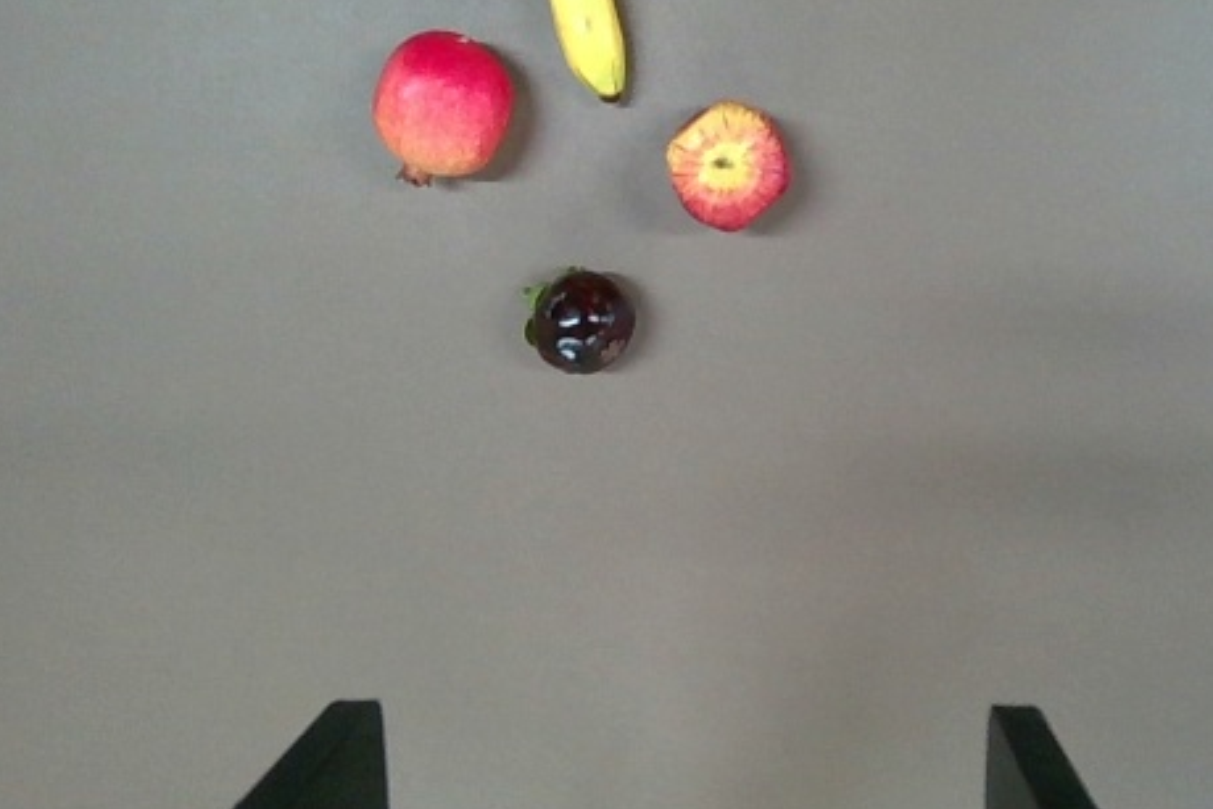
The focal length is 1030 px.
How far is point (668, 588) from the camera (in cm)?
66.9
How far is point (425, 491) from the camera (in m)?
0.663
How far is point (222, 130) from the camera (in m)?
0.620
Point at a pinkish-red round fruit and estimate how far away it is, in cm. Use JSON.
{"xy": [444, 85], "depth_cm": 54.6}
